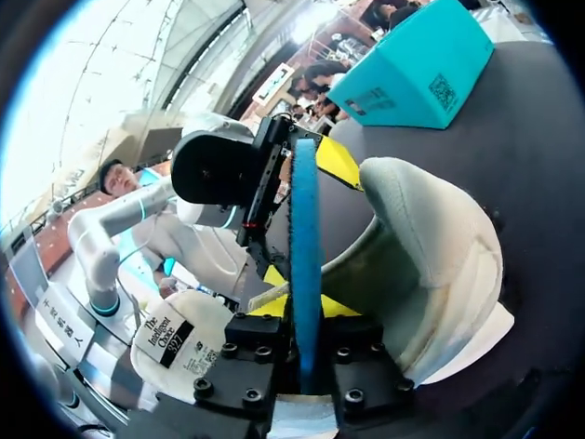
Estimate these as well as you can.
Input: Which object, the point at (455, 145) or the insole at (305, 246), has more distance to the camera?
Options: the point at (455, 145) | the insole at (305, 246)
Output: the point at (455, 145)
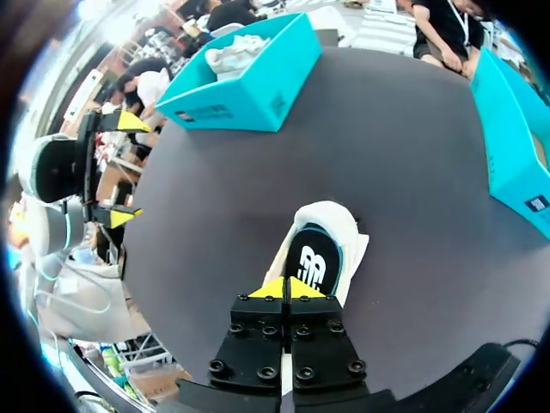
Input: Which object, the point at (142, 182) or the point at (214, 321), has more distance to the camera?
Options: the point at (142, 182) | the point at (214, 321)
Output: the point at (142, 182)
